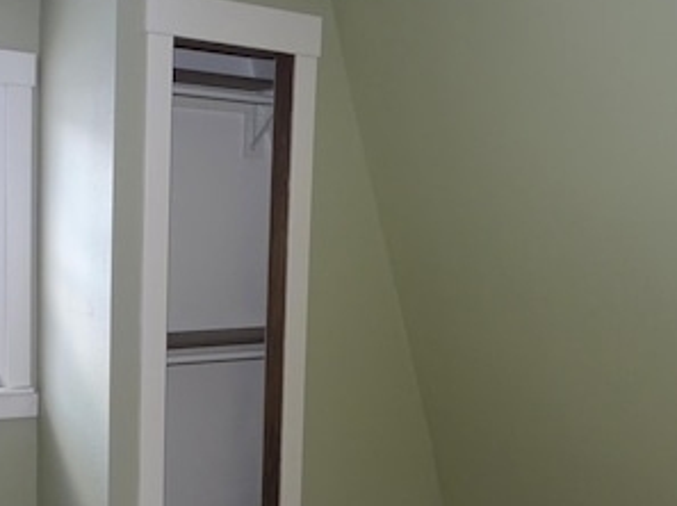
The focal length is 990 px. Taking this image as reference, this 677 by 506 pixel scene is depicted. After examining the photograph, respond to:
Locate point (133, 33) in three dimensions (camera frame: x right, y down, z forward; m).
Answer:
(-0.67, -0.72, 3.29)

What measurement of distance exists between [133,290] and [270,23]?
106 centimetres

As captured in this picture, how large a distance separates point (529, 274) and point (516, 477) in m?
0.94

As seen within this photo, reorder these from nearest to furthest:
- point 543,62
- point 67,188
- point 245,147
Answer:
point 543,62
point 67,188
point 245,147

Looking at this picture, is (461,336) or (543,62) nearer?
(543,62)

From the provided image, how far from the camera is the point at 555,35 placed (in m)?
2.89

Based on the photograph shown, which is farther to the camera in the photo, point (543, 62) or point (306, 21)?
point (306, 21)

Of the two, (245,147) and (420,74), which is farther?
(245,147)

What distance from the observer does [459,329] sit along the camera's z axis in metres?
3.79

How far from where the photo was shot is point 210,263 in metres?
4.31

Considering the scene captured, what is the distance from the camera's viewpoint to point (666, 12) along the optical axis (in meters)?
2.59

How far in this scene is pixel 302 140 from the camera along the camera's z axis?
3.69 metres

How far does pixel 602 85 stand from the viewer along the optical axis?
9.30ft

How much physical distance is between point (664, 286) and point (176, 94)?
212 centimetres

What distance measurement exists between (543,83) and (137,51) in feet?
4.30

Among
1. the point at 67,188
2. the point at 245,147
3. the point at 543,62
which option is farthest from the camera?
the point at 245,147

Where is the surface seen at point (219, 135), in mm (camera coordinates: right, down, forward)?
(-508, -497, 4278)

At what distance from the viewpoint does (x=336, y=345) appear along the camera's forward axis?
12.7 feet

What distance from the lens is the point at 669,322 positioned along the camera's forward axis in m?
3.02

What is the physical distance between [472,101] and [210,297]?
1609mm

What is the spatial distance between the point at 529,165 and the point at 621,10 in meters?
0.62

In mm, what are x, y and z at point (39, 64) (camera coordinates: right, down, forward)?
(-1121, -702, 3760)

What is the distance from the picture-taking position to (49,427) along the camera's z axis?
374cm
